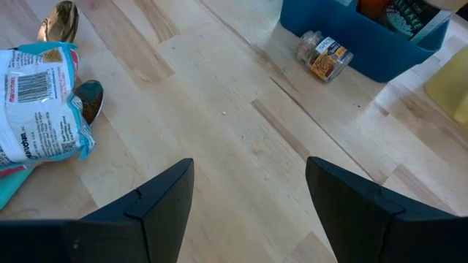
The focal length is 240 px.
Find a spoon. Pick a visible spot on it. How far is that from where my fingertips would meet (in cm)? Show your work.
Where the fingertips would meet: at (256, 170), depth ≈ 10.9 cm
Spoon: at (59, 25), depth ≈ 25.3 cm
Forward = object depth − fingertip depth = 25.3 − 10.9 = 14.4 cm
Right of the fingertips ≈ -19.7 cm
Down from the fingertips ≈ -13.0 cm
Distance = √(forward² + right² + down²) = √(14.4² + (-19.7)² + (-13.0)²) = 27.6 cm
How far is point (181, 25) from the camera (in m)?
0.306
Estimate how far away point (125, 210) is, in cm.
6.2
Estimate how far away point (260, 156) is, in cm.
24.2
